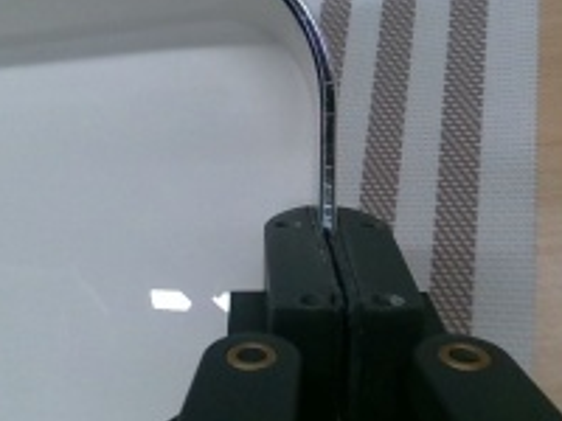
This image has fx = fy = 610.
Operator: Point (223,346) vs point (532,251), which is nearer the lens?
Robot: point (223,346)
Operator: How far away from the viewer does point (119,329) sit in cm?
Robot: 13.9
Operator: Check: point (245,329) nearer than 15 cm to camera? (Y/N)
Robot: Y
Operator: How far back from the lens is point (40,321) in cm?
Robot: 15.1
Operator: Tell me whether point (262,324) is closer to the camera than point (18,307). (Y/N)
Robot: Y
